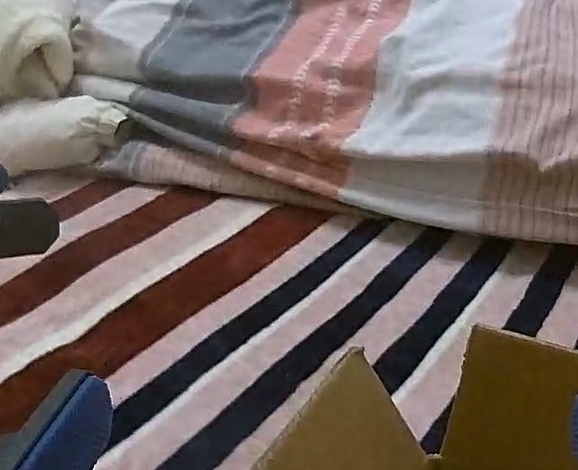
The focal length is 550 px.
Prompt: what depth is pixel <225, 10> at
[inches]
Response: Pixel <225, 10> sits about 29.3 in away.

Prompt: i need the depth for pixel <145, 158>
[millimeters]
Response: It's about 736 mm away.

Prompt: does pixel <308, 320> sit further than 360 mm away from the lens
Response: yes

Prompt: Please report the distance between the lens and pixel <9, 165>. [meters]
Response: I'd say 0.769 m.

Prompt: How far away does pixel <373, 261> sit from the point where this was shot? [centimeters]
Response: Maybe 56.0 cm.

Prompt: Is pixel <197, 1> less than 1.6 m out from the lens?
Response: yes

